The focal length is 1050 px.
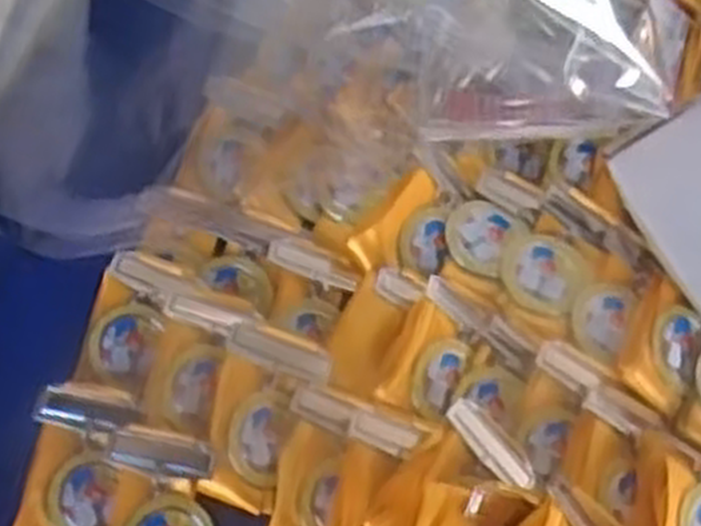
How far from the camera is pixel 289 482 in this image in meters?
0.411

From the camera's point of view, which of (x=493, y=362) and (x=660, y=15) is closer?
(x=493, y=362)

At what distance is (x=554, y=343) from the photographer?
1.446 feet

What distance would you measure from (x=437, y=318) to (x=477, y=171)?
80 mm

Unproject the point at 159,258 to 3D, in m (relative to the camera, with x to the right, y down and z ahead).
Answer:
(-0.083, -0.002, 0.452)

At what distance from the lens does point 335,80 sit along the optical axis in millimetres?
498

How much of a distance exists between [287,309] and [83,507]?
0.384 ft

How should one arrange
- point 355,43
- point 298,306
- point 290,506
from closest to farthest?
point 290,506, point 298,306, point 355,43

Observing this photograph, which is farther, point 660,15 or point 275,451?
point 660,15

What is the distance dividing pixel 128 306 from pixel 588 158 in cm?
21.9

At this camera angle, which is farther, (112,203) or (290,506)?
(112,203)

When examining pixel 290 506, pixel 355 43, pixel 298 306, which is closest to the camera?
pixel 290 506

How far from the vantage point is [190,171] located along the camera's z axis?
475 millimetres

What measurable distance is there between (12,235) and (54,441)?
0.091 metres

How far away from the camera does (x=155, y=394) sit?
0.419 m

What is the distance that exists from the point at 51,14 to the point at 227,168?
113 millimetres

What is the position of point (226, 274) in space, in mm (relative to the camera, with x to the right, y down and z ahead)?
(-54, 5, 454)

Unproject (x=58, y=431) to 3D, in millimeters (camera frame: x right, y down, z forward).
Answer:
(-117, 68, 414)

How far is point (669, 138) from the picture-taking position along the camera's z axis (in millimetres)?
458

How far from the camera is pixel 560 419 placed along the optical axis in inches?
17.10

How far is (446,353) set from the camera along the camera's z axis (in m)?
0.435

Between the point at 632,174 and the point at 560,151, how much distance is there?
4.1cm

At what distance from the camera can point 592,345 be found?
446 mm
